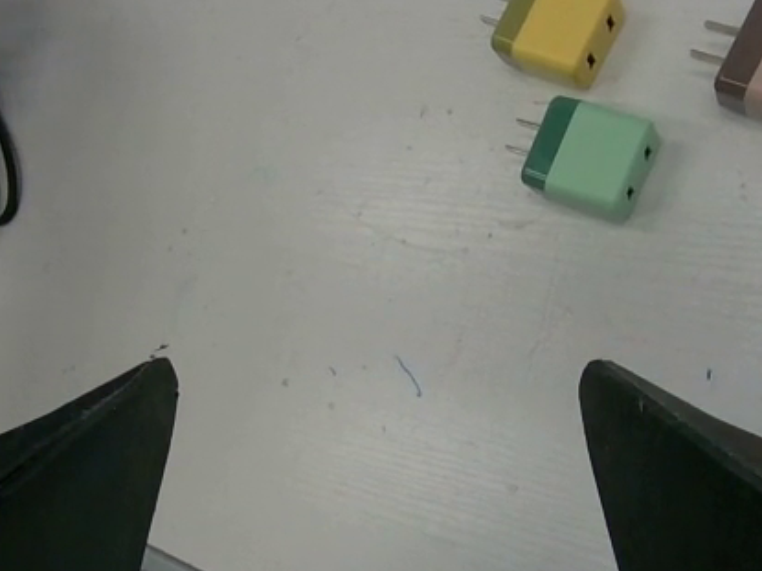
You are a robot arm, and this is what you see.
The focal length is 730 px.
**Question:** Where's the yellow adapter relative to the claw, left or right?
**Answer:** Right.

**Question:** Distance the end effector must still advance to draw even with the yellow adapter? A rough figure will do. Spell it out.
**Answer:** Twenty centimetres.

